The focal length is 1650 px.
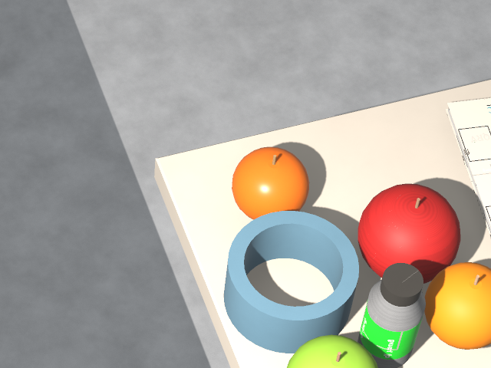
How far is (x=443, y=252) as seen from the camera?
126.8 centimetres

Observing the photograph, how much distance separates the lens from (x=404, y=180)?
4.515 ft

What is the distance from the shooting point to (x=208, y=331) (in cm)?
220.5

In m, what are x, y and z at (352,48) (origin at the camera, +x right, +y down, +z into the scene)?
(0.163, -0.207, 2.525)

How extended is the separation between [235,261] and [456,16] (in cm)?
140.4

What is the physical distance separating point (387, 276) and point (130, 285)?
3.504 feet

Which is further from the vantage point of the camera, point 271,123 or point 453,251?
point 271,123

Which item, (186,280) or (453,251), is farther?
(186,280)

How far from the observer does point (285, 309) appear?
1.235 m

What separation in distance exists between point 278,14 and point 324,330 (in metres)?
1.356

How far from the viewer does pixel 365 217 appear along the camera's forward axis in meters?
1.285

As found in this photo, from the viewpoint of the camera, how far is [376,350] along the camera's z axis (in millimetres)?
1249

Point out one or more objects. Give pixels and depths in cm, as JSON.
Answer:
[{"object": "bottle", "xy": [393, 316], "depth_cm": 121.1}]

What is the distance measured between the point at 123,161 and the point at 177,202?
3.369ft

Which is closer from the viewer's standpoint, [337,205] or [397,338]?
[397,338]

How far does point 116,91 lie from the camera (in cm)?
244.0

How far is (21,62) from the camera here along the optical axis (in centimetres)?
245.9

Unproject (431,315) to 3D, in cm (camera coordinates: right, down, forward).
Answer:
(14.1, 10.0, 125.5)
